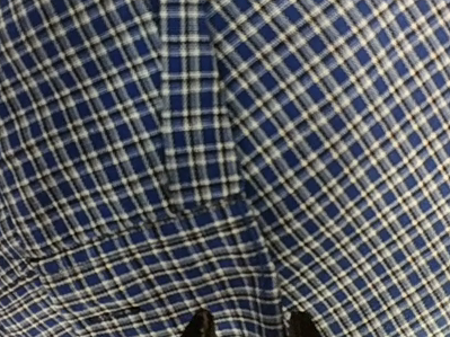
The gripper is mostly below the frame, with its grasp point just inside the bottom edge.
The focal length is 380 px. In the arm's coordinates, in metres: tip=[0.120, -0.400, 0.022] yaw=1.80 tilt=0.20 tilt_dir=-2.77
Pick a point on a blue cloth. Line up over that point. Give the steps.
Blue cloth: pixel (234, 83)
Where the gripper would land: (252, 305)
Offset right in the image ~ -0.005 m
Offset up in the image ~ 0.064 m
Image right, in the arm's axes = (cos(yaw), sin(yaw)) = (cos(1.80), sin(1.80)) = (-0.227, 0.974)
Image up, in the arm's axes = (-sin(yaw), cos(yaw)) = (-0.974, -0.227)
Move = offset right * image right + offset up * image up = -0.005 * (-0.227, 0.974) + 0.064 * (-0.974, -0.227) = (-0.061, -0.019) m
Goal = tip + move = (0.120, -0.400) + (-0.061, -0.019) = (0.059, -0.419) m
Distance to move = sqrt((-0.061)**2 + (-0.019)**2) = 0.064 m
Lined up before the move (within 0.02 m)? 0.064 >= 0.02, so no
